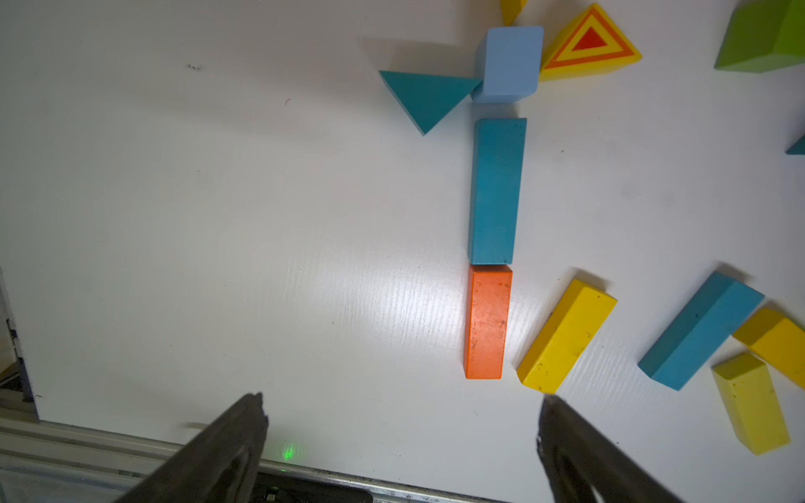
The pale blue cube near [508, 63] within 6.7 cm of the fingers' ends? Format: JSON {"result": false}
